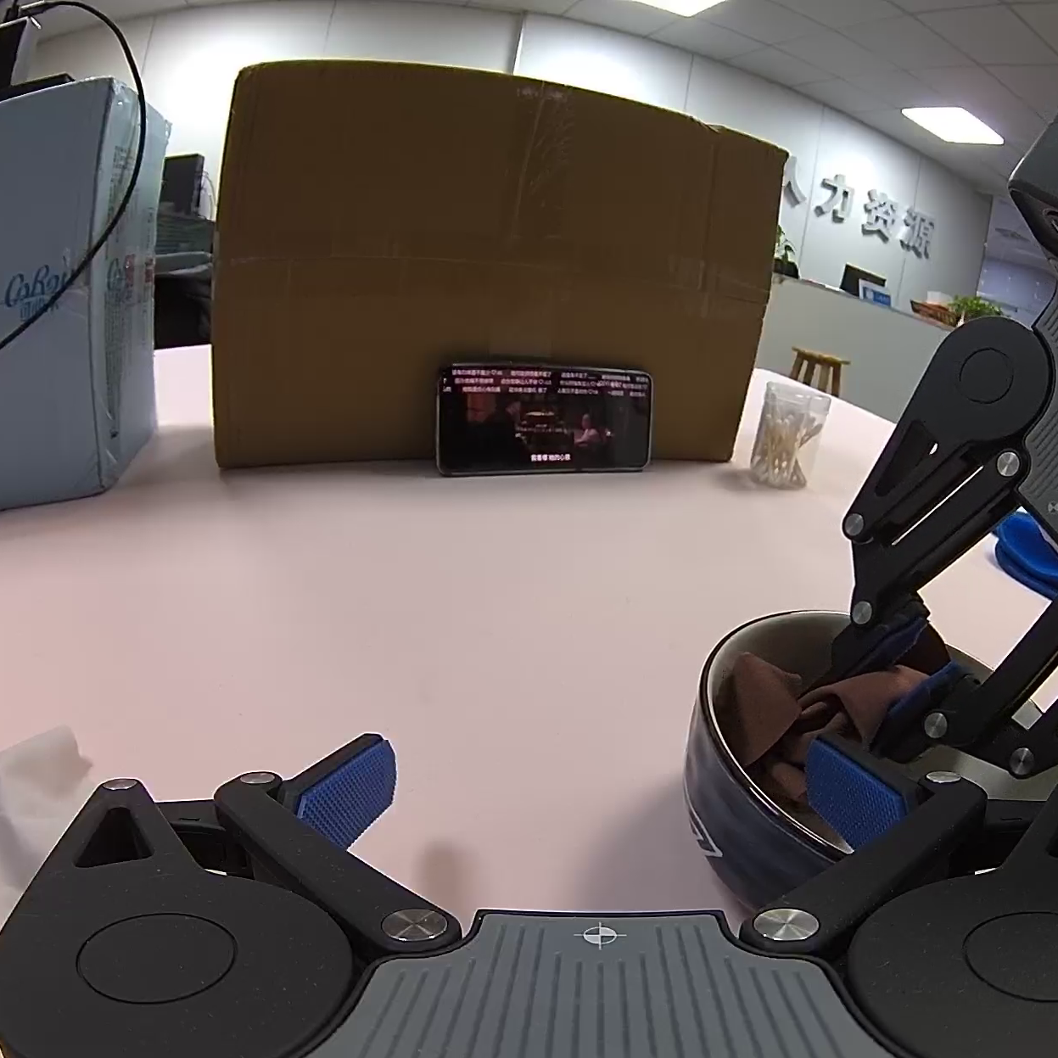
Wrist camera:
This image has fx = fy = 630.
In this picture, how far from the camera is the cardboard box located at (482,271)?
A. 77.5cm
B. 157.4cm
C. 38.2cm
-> C.
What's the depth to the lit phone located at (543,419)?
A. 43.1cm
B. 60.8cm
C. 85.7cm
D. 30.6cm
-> A.
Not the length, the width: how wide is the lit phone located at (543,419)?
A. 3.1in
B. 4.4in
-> A.
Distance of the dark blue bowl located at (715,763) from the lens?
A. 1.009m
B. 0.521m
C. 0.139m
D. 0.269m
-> C.
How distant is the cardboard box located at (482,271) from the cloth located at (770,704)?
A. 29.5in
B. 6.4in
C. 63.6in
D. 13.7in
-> D.
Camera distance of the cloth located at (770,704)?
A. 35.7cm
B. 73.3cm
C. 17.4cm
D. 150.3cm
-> C.
